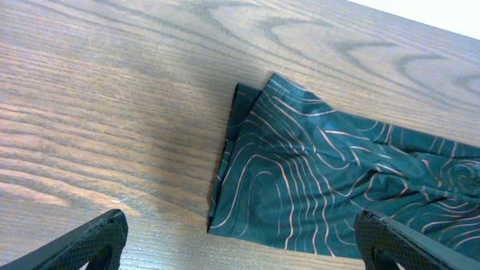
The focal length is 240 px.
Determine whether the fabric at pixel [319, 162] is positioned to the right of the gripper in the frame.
Yes

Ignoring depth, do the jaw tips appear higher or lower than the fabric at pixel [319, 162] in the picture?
Lower

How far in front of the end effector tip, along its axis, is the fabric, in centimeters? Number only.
15.2

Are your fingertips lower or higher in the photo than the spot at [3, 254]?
Higher

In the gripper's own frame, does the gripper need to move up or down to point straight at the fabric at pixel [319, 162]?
down

